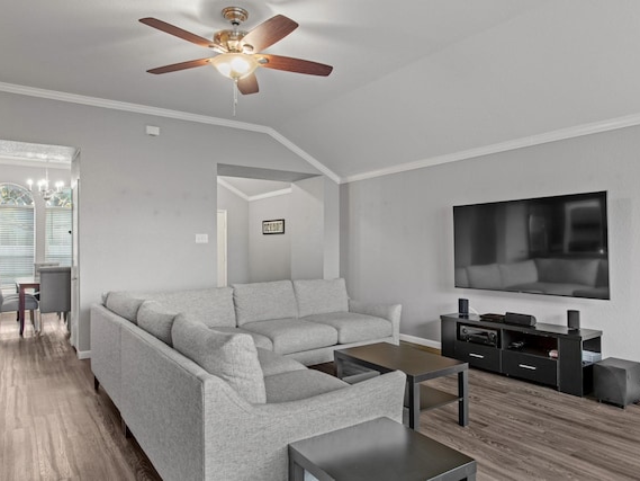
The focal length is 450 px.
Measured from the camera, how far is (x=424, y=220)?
17.4ft

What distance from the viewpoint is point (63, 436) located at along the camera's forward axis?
2.82 meters

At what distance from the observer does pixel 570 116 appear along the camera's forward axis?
3.75 meters

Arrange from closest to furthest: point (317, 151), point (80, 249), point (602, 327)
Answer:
point (602, 327), point (80, 249), point (317, 151)

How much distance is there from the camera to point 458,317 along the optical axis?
444 cm

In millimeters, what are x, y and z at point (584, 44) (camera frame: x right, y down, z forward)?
(1835, -1358, 3085)

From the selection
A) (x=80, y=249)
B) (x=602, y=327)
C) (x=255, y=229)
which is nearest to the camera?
(x=602, y=327)

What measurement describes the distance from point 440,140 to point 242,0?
2.64 metres

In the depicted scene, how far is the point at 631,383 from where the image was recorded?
10.8 ft

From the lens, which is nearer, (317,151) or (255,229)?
(317,151)

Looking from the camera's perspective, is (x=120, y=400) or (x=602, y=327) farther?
(x=602, y=327)

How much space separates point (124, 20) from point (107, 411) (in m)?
2.75

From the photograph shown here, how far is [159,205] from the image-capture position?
5.11m

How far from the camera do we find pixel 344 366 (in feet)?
12.0

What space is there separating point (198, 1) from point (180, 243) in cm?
293

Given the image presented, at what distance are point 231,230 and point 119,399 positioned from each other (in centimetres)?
646

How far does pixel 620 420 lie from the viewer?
119 inches

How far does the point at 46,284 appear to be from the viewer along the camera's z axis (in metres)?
5.68

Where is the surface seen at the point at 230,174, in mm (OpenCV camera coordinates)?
(-1209, -893, 6071)

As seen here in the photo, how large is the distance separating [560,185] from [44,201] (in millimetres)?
8284

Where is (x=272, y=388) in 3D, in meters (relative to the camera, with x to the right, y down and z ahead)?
(-0.26, 0.80, 2.45)

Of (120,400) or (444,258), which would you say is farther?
(444,258)

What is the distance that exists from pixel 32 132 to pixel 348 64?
318 cm
